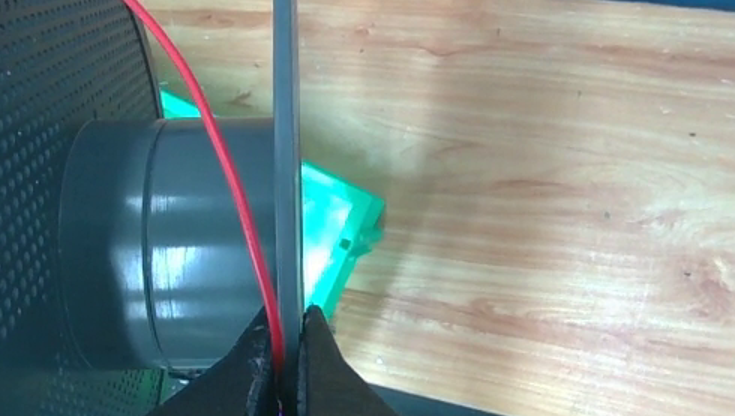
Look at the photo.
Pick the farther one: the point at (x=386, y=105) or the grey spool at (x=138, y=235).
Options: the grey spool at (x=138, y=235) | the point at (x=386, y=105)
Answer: the point at (x=386, y=105)
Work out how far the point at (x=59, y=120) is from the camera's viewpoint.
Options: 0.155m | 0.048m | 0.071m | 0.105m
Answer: 0.155m
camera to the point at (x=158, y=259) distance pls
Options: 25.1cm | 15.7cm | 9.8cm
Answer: 15.7cm
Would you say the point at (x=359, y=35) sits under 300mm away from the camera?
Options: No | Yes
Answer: No
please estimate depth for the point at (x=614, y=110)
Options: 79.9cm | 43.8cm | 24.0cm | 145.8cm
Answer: 43.8cm
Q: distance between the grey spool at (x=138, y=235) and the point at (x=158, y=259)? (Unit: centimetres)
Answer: 0.8cm
